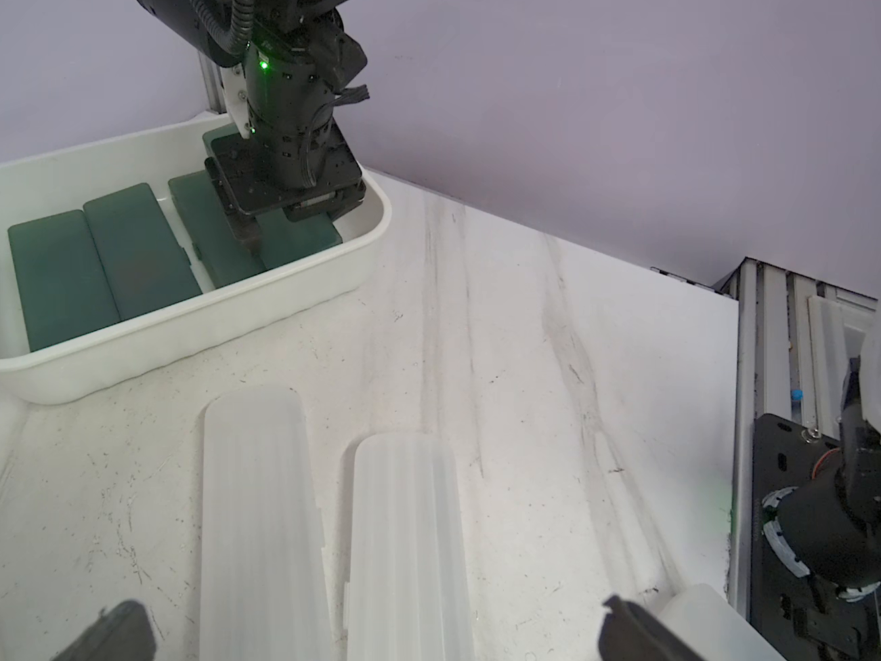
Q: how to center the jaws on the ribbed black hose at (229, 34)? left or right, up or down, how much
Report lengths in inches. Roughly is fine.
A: 3 inches to the left, then 5 inches up
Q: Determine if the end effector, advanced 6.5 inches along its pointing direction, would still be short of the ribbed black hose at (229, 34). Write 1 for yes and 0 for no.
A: 1
